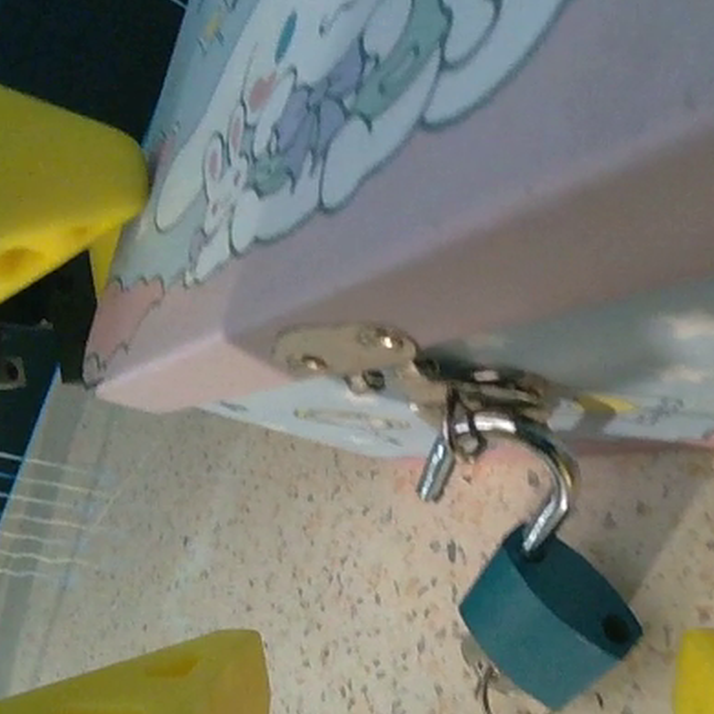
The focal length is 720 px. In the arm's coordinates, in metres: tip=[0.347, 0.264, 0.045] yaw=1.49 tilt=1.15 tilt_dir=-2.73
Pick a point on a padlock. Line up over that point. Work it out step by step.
Padlock: pixel (542, 612)
Where the gripper would land: (566, 676)
Gap right in the picture ≈ 0.001 m
Gap up in the picture ≈ 0.009 m
Picture right, in the arm's axes = (cos(yaw), sin(yaw)) = (cos(1.49), sin(1.49)) = (0.081, 0.997)
Picture up, in the arm's axes = (-sin(yaw), cos(yaw)) = (-0.997, 0.081)
Move = gap right × picture right + gap up × picture up = 0.001 × (0.081, 0.997) + 0.009 × (-0.997, 0.081) = (-0.009, 0.002) m
New position = tip + move = (0.347, 0.264) + (-0.009, 0.002) = (0.338, 0.266) m
Distance to move = √((-0.009)² + 0.002²) = 0.009 m
Lined up already (within 0.02 m)? 0.009 < 0.02, so yes
